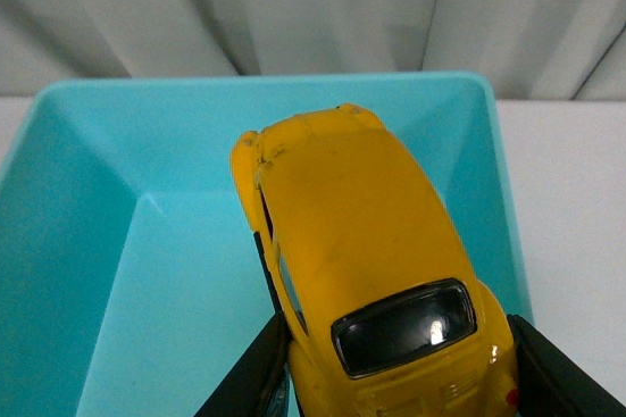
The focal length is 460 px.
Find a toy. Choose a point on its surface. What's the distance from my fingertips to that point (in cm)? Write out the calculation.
Where the fingertips would meet: at (389, 319), depth ≈ 10.2 cm
Toy: at (403, 361), depth ≈ 7.6 cm
Forward = object depth − fingertip depth = 7.6 − 10.2 = -2.6 cm
Right of the fingertips ≈ 0.0 cm
Down from the fingertips ≈ 0.2 cm
Total distance = √(forward² + right² + down²) = √((-2.6)² + 0.0² + 0.2²) = 2.6 cm
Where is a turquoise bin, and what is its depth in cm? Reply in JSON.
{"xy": [128, 297], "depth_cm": 28.9}
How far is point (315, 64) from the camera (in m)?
0.32
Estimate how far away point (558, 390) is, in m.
0.07
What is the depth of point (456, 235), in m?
0.09
